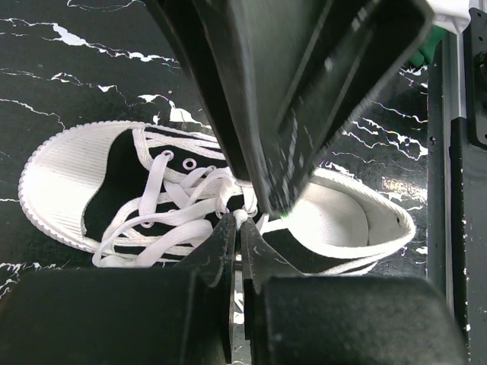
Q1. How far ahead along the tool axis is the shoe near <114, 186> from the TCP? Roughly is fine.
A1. 3 centimetres or so.

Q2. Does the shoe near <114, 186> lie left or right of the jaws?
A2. Pretty sure it's left.

